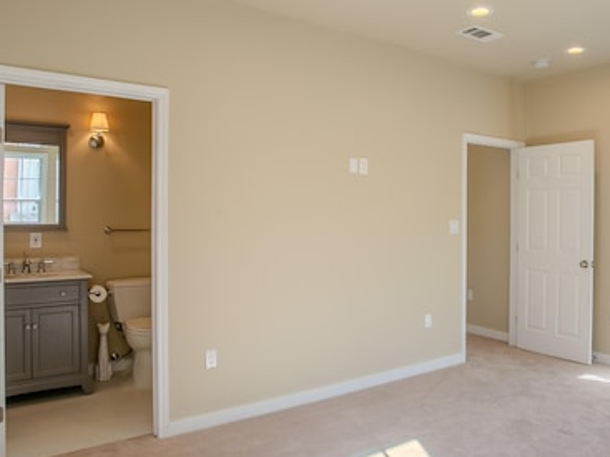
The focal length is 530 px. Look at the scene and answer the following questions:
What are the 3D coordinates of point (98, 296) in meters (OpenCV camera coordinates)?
(-1.66, 0.55, 4.56)

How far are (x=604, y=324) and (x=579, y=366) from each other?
0.49 meters

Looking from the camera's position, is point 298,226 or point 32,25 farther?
point 298,226

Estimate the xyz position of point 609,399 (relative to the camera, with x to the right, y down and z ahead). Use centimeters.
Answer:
(229, 129, 373)

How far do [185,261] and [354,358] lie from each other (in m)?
1.59

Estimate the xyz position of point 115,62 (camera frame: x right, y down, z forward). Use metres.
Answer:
(-1.10, -0.98, 3.24)

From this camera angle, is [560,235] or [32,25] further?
[560,235]

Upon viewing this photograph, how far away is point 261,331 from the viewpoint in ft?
12.3

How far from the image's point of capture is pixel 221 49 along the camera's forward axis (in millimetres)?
3553

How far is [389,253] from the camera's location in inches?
172

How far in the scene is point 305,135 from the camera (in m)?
3.89

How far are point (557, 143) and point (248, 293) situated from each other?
11.2ft

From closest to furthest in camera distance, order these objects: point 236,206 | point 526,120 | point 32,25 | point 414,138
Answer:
point 32,25 → point 236,206 → point 414,138 → point 526,120

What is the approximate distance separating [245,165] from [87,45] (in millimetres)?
1145

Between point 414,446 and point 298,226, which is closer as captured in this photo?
point 414,446

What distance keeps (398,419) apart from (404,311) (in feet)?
3.74

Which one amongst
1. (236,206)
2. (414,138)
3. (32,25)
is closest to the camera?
(32,25)

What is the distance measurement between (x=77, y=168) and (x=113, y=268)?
3.00 feet

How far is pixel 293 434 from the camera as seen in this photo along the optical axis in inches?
132

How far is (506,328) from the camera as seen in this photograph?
5.58 metres

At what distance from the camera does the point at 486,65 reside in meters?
4.78

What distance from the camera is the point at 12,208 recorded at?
4.51m
